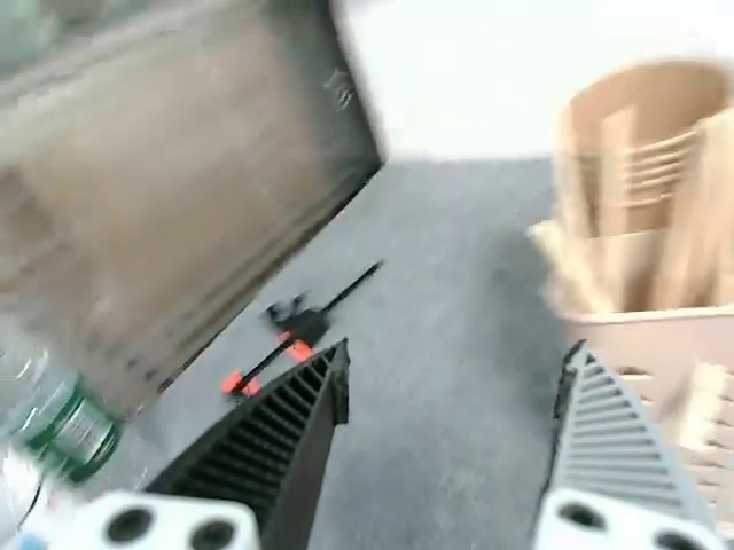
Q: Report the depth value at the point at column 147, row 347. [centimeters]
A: 56.0
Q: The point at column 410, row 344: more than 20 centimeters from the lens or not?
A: yes
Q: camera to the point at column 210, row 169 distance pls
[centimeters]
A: 60.4
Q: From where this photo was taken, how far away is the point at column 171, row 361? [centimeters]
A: 57.0
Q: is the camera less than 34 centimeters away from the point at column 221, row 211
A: no
